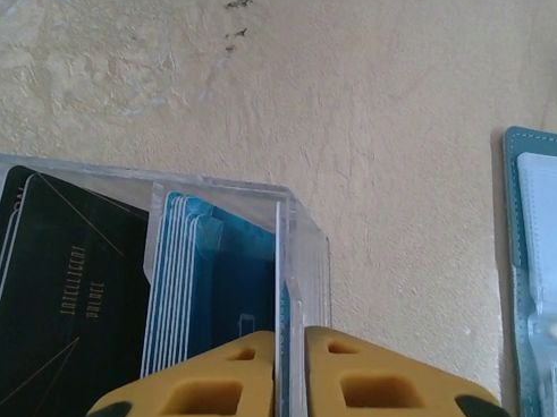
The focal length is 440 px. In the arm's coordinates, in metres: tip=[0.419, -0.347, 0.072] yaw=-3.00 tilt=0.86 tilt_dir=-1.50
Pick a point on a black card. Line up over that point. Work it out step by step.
Black card: at (66, 346)
Going straight down, the gripper lands at: (274, 354)
Error right in the image ~ -0.046 m
Error up in the image ~ -0.001 m
Image right, in the arm's axes = (cos(yaw), sin(yaw)) = (cos(-3.00), sin(-3.00)) = (-0.990, -0.141)
Image up, in the arm's axes = (-sin(yaw), cos(yaw)) = (0.141, -0.990)
Move = error right * image right + error up * image up = -0.046 * (-0.990, -0.141) + (-0.001) * (0.141, -0.990) = (0.045, 0.007) m
Goal = tip + move = (0.419, -0.347) + (0.045, 0.007) = (0.464, -0.340) m
Length of the move = sqrt(0.045**2 + 0.007**2) = 0.046 m
Lined up already (within 0.02 m)? 0.046 >= 0.02, so no
